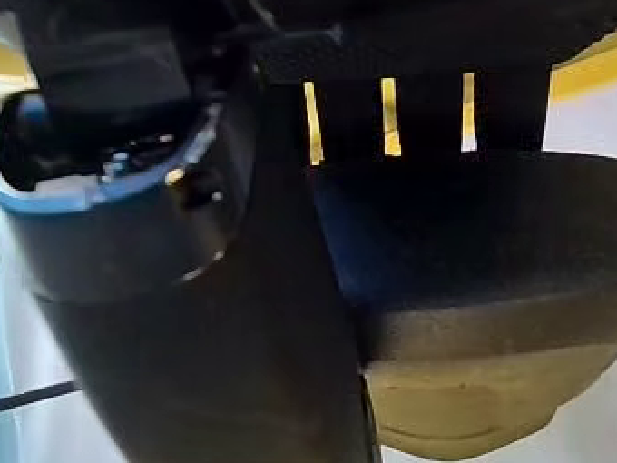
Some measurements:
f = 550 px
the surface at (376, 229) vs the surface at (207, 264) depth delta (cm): 2.6
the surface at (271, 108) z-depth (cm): 6.8
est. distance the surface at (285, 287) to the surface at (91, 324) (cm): 2.2
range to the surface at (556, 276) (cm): 8.4
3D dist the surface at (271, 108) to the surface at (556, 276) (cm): 5.2
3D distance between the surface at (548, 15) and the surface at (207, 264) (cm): 4.8
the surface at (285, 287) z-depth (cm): 6.9
